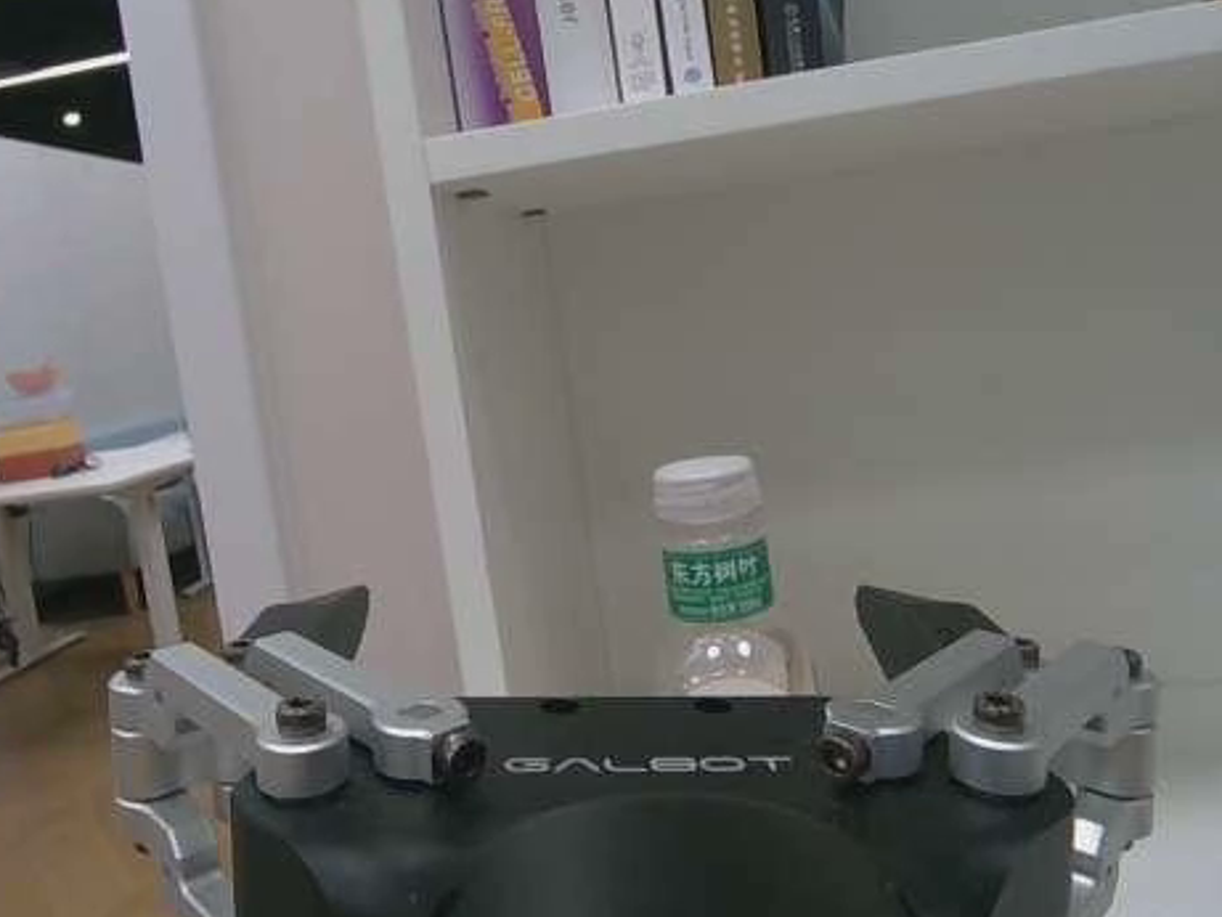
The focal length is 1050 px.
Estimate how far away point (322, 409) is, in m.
0.693
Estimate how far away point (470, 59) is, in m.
0.469
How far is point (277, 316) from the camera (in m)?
0.693
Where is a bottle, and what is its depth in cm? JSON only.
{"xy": [719, 576], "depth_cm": 39.5}
